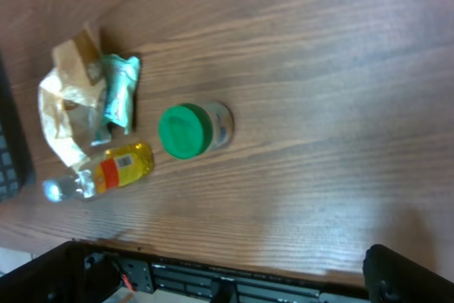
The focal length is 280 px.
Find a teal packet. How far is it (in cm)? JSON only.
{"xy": [121, 69], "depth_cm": 42.7}
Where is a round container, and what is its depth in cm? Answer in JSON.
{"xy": [195, 126], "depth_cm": 32.2}
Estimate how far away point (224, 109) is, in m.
0.377
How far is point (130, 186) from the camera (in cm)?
51.6
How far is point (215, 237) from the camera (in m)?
0.456
